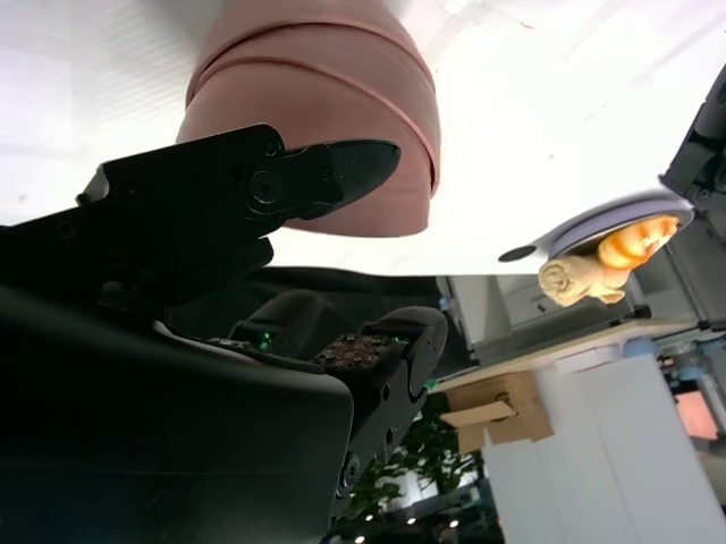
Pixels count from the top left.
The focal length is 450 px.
the spot at pixel (631, 349) vs the spot at pixel (117, 113), which is further away
the spot at pixel (631, 349)
From where this photo was taken, how far away is the spot at pixel (625, 273)?
about 0.641 m
Depth estimate for the spot at pixel (619, 474), please.
about 1.807 m
